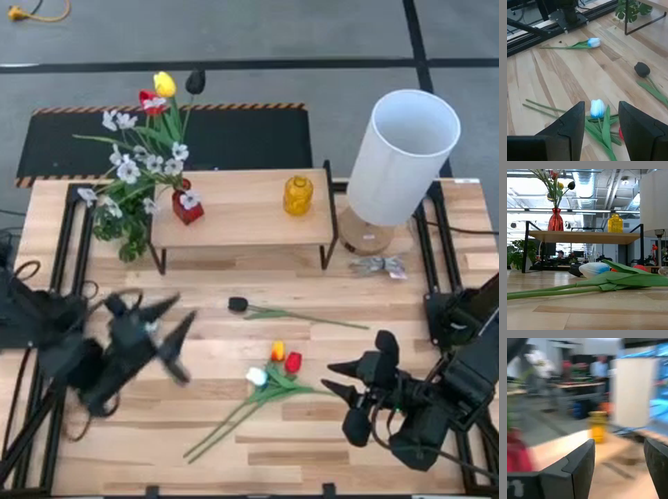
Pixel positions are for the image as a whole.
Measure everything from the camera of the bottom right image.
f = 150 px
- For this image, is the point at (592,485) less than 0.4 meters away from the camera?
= No
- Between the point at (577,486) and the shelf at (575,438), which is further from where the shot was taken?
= shelf at (575,438)
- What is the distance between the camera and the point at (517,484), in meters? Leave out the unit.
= 0.037
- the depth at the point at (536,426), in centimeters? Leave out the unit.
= 331.8
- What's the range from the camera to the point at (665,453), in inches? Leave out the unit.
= 2.8
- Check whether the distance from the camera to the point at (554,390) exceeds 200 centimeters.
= Yes
